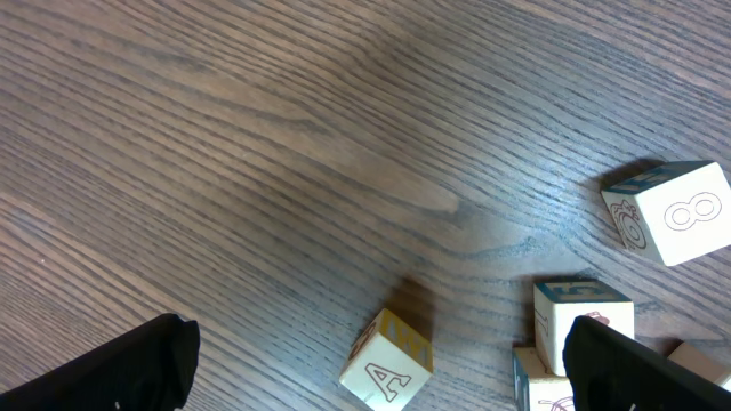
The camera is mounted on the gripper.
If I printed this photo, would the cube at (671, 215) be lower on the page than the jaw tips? no
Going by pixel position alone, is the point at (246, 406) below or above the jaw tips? below
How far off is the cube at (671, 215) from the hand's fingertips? approximately 12.6 centimetres
